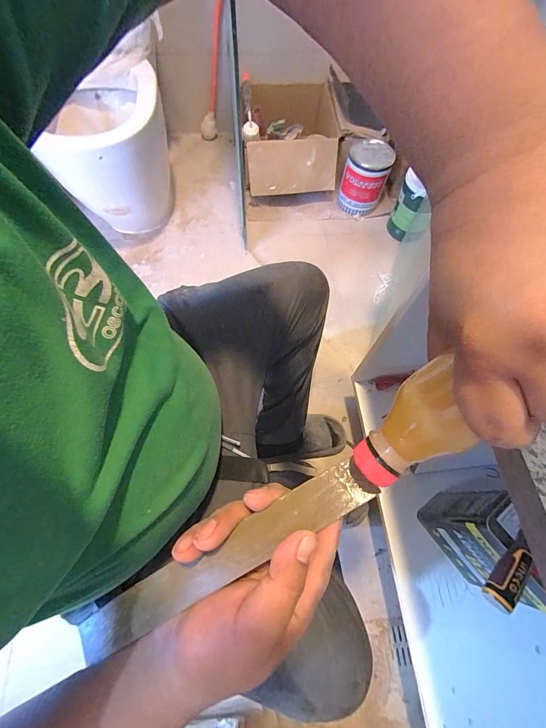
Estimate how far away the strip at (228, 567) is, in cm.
21.7
